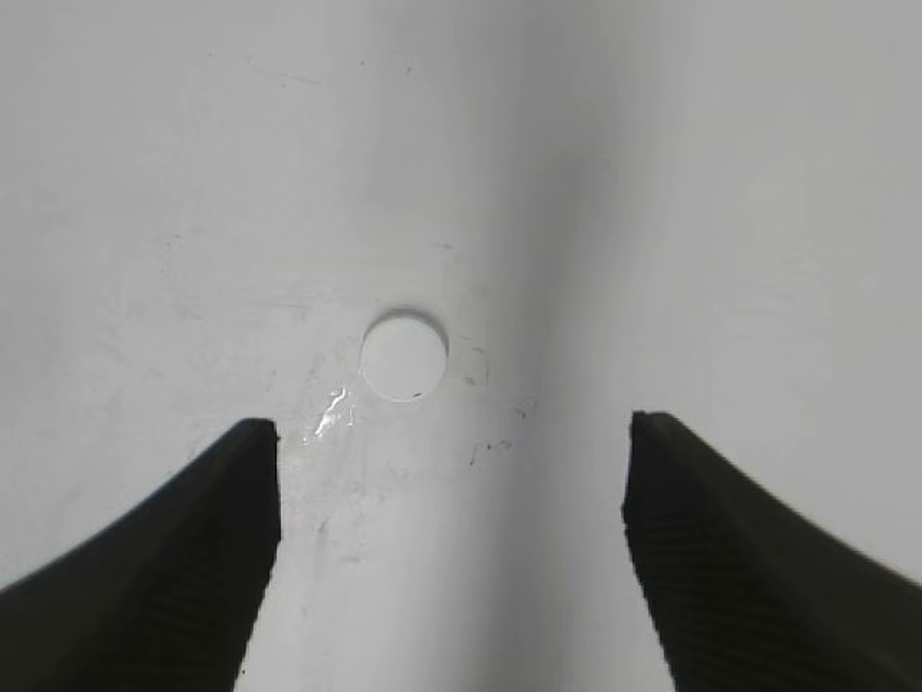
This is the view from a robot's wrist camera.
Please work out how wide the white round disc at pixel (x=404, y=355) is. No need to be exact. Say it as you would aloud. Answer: four centimetres
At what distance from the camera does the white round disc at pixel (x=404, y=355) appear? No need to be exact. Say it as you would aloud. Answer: thirty-two centimetres
